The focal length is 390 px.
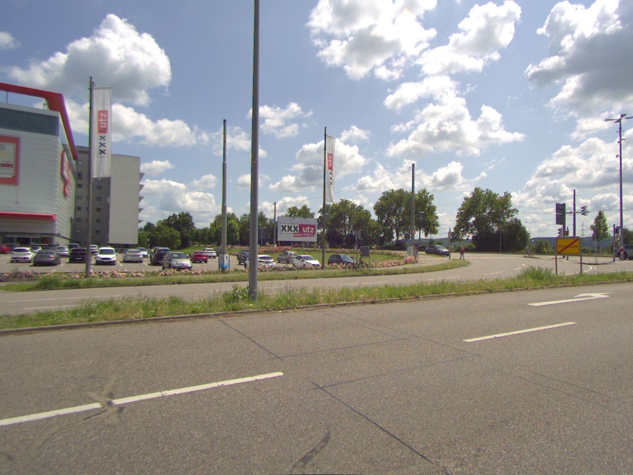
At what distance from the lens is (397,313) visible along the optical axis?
765cm

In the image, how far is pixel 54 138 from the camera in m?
71.4

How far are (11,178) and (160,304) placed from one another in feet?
261

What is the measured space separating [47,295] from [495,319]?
1302cm

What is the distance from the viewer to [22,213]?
68.9 metres

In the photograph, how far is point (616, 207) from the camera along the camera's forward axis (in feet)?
131

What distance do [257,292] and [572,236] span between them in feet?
43.0

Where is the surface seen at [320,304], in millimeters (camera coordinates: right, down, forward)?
(94, 1426, 8552)

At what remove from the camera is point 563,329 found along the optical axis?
640 centimetres

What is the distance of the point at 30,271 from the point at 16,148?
204 ft

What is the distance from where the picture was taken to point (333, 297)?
9.01m

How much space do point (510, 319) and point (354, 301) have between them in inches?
128

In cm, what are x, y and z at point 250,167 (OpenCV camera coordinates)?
(-149, -153, 887)

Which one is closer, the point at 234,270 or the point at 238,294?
the point at 238,294

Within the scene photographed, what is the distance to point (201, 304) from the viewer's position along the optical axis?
779cm

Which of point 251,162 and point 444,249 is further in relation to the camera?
point 444,249

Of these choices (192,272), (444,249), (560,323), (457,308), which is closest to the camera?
(560,323)

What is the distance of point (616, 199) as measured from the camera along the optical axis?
3985 cm

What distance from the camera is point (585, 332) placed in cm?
623

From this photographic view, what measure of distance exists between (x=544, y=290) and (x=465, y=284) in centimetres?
226

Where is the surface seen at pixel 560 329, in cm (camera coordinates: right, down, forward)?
(408, 148, 644)

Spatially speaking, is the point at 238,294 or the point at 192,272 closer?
the point at 238,294

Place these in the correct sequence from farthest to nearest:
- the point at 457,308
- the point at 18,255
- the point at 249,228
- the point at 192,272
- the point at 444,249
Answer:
the point at 444,249 → the point at 18,255 → the point at 192,272 → the point at 249,228 → the point at 457,308
